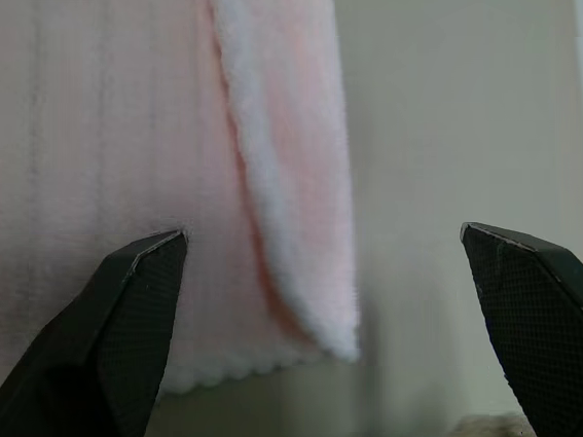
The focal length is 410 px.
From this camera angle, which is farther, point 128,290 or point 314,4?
point 314,4

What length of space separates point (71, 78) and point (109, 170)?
0.021 meters

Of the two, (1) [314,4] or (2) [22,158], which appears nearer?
(2) [22,158]

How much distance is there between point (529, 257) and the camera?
0.073m

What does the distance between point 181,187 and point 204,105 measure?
22 millimetres

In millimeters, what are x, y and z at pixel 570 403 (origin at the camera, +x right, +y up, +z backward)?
(44, -29, -64)

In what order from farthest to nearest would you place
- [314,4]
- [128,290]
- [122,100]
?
[314,4], [122,100], [128,290]

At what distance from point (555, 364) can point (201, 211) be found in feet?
0.260

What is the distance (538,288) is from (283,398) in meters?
0.072

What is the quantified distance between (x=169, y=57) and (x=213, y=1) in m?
0.020

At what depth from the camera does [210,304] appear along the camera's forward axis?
10.2 cm

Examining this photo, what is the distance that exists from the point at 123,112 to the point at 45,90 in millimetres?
16

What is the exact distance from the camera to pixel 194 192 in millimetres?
101

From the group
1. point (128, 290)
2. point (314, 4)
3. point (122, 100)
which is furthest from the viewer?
point (314, 4)

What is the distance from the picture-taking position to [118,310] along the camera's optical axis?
0.064 m

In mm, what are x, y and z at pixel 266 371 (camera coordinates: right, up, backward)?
(-6, -41, -109)

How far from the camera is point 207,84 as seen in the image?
0.104 metres

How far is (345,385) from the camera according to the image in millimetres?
130

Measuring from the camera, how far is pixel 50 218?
0.272ft

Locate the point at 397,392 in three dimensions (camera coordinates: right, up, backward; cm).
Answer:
(3.9, -6.4, -15.0)

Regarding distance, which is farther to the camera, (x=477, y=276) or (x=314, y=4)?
(x=314, y=4)

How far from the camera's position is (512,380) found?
0.079m

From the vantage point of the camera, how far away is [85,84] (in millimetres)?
89
